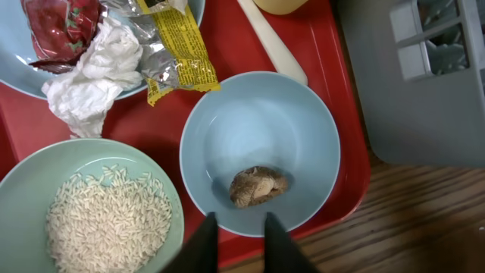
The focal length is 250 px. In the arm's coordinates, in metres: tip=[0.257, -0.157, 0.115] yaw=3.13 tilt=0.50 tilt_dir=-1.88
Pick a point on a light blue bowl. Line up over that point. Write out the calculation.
Light blue bowl: pixel (260, 123)
Going straight down, the gripper lands at: (219, 179)
Error right in the picture: about 0.036 m
Error up in the picture: about 0.048 m
Picture right, in the arm's axes = (cos(yaw), sin(yaw)) = (cos(3.13), sin(3.13)) = (-1.000, 0.012)
Picture up, in the arm's axes = (-sin(yaw), cos(yaw)) = (-0.012, -1.000)
Move = error right * picture right + error up * picture up = 0.036 * (-1.000, 0.012) + 0.048 * (-0.012, -1.000) = (-0.037, -0.048) m
Target = tip + move = (0.257, -0.157) + (-0.037, -0.048) = (0.220, -0.205) m
Length of the move = sqrt((-0.037)^2 + (-0.048)^2) = 0.061 m
Already lined up (within 0.02 m)? 0.061 >= 0.02, so no
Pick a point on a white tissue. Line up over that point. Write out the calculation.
White tissue: pixel (81, 92)
Going straight down, the gripper lands at: (219, 179)
Error right in the picture: about -0.098 m
Error up in the picture: about 0.066 m
Picture right, in the arm's axes = (cos(yaw), sin(yaw)) = (cos(3.13), sin(3.13)) = (-1.000, 0.012)
Picture up, in the arm's axes = (-sin(yaw), cos(yaw)) = (-0.012, -1.000)
Move = error right * picture right + error up * picture up = -0.098 * (-1.000, 0.012) + 0.066 * (-0.012, -1.000) = (0.097, -0.067) m
Target = tip + move = (0.257, -0.157) + (0.097, -0.067) = (0.354, -0.224) m
Length of the move = sqrt(0.097^2 + (-0.067)^2) = 0.118 m
Already lined up (within 0.02 m)? 0.118 >= 0.02, so no
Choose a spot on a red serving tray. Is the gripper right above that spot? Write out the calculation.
Red serving tray: pixel (144, 126)
Going straight down, the gripper lands at: (219, 179)
Error right in the picture: about -0.064 m
Error up in the picture: about 0.045 m
Picture right, in the arm's axes = (cos(yaw), sin(yaw)) = (cos(3.13), sin(3.13)) = (-1.000, 0.012)
Picture up, in the arm's axes = (-sin(yaw), cos(yaw)) = (-0.012, -1.000)
Move = error right * picture right + error up * picture up = -0.064 * (-1.000, 0.012) + 0.045 * (-0.012, -1.000) = (0.063, -0.046) m
Target = tip + move = (0.257, -0.157) + (0.063, -0.046) = (0.320, -0.203) m
Length of the move = sqrt(0.063^2 + (-0.046)^2) = 0.078 m
Lined up (within 0.02 m)? 0.078 >= 0.02, so no
